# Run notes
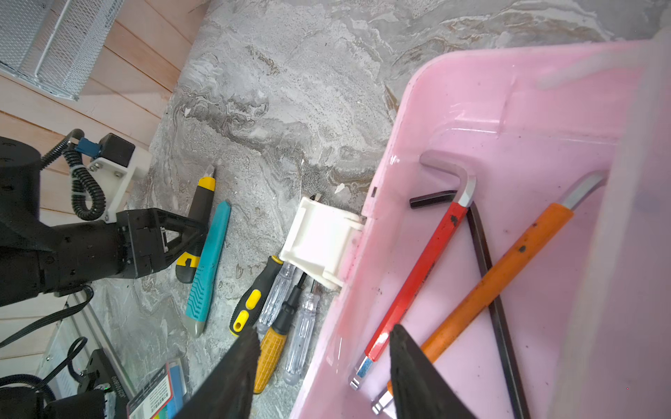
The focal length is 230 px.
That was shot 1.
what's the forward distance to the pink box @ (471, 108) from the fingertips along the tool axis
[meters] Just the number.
0.120

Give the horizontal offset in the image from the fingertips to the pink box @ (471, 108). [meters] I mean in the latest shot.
0.115 right

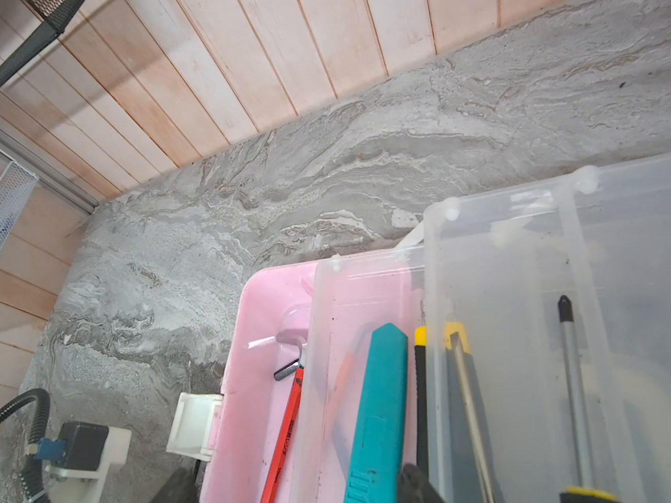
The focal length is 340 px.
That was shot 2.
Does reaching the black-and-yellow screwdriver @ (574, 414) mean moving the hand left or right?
right

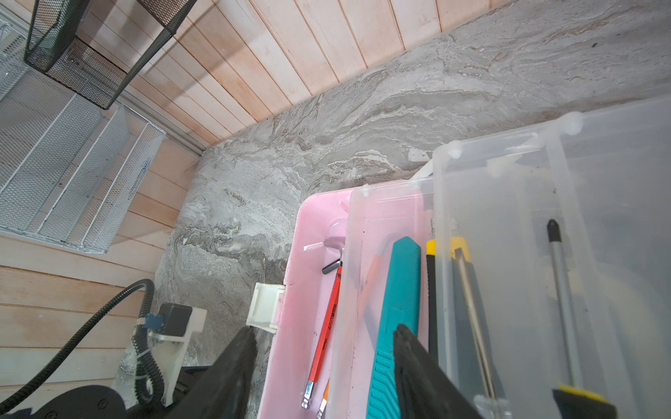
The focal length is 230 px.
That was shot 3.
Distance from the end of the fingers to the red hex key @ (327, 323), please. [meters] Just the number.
0.208

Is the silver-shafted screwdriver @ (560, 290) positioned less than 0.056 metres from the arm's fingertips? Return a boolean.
false

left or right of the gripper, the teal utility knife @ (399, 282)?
right

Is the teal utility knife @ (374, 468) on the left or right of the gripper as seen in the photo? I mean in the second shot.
right

